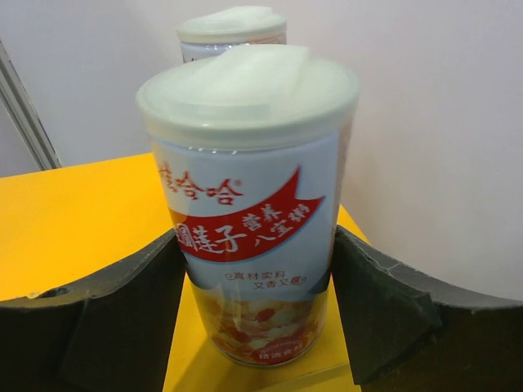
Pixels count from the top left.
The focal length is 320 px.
Aligning the TCP with the white-lidded cylinder located at (206,36) requires a shift to the left.
